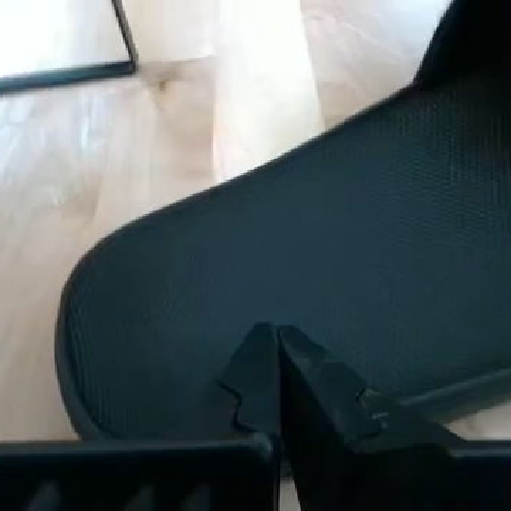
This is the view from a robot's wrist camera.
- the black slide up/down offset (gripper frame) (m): up 0.02
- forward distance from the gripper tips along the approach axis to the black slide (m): 0.03
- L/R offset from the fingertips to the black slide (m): right 0.05
